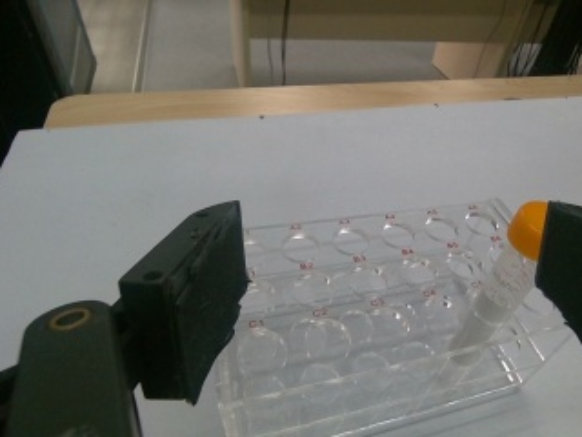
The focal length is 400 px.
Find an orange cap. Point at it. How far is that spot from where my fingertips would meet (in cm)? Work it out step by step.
Where the fingertips would meet: at (385, 225), depth ≈ 11.2 cm
Orange cap: at (526, 226), depth ≈ 13.1 cm
Ahead = object depth - fingertip depth = 13.1 - 11.2 = 1.9 cm
Right of the fingertips ≈ 4.9 cm
Down from the fingertips ≈ 0.1 cm
Distance = √(ahead² + right² + down²) = √(1.9² + 4.9² + 0.1²) = 5.3 cm
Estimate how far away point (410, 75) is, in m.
2.143
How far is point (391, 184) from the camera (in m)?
0.337
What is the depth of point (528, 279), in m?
0.143
